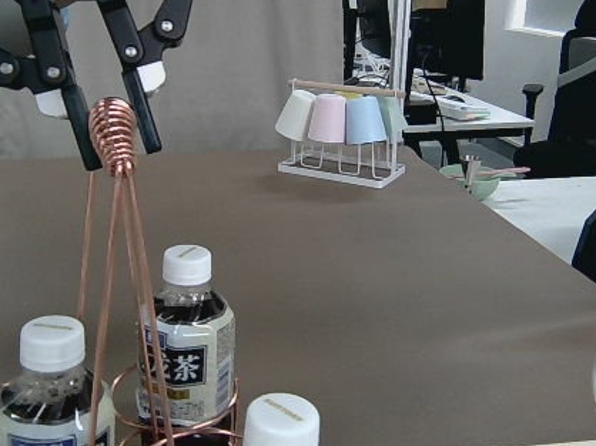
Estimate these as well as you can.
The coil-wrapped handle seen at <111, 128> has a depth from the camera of 11.0 in.
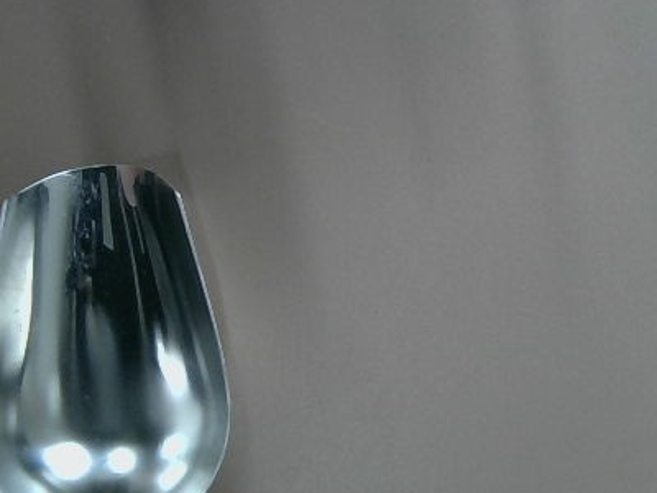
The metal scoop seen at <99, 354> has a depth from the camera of 11.7 in.
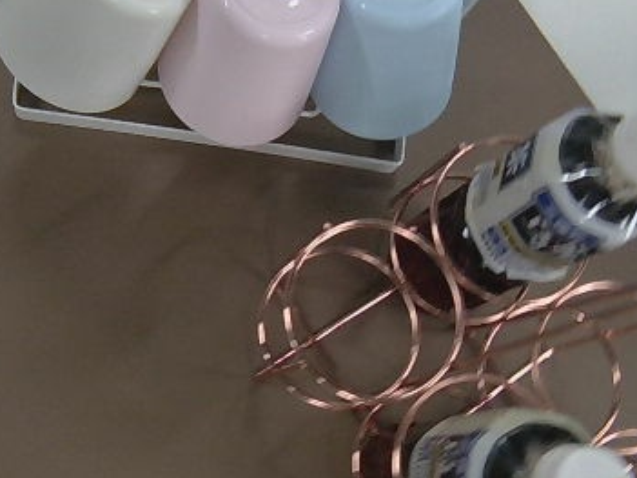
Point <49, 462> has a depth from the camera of 17.8 in.
